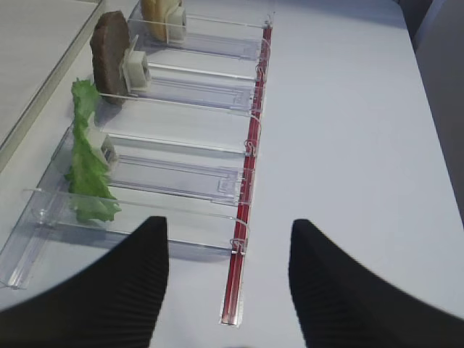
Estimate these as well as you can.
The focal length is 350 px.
Measured left/right from the fingertips, the red strip at (243, 240) sits 0.01 meters to the right.
Looking through the camera, the red strip at (243, 240) is about 0.31 meters away.
Aligning the fingers with the red strip at (243, 240), as seen in the wrist camera, takes a vertical move of 0.11 meters down.
